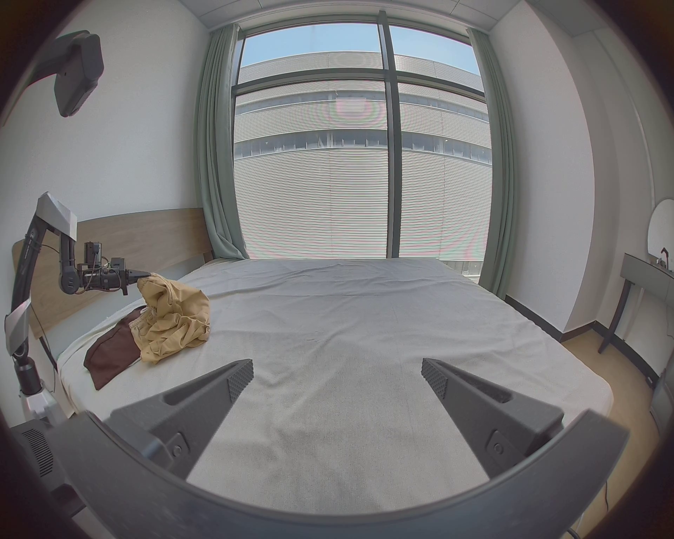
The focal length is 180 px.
Measured from the camera, the point at (398, 225) sits behind the point at (398, 393) by 1.06 m.
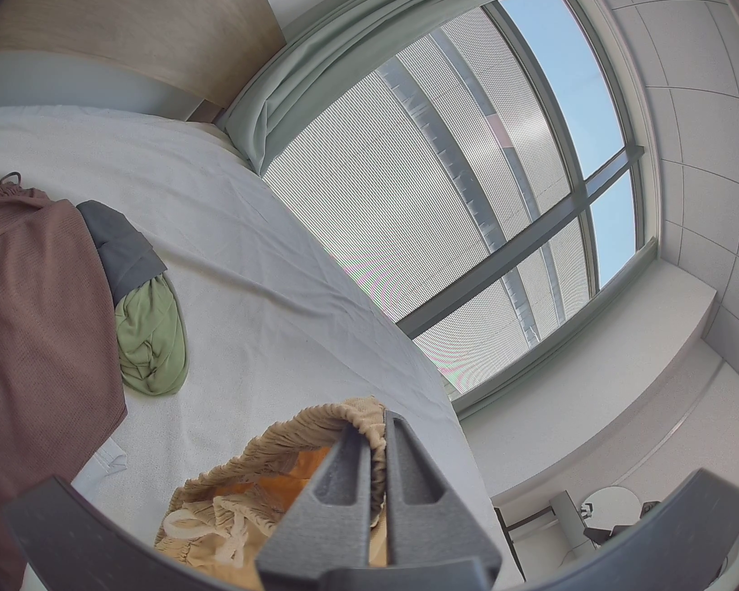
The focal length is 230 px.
Measured from the camera, the point at (405, 278) sits behind the point at (360, 290) by 0.23 m.
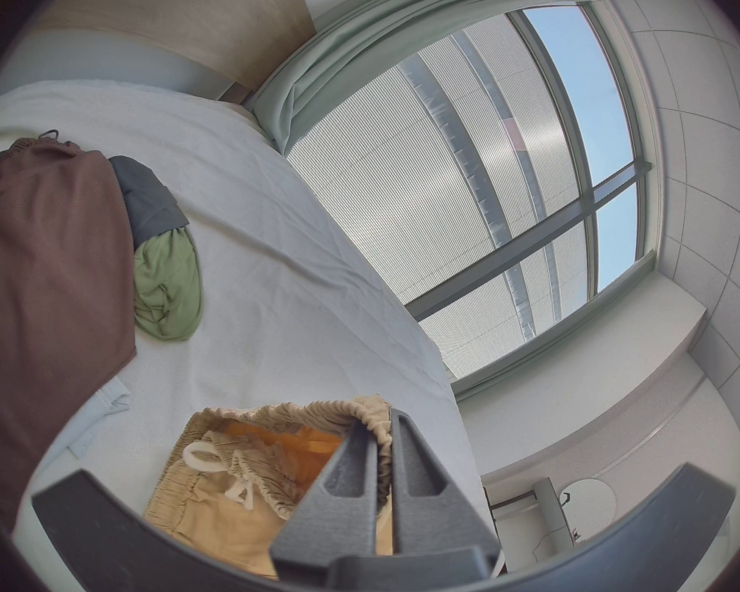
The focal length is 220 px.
Measured from the camera, the point at (504, 439) sits behind the point at (512, 152) by 0.41 m.
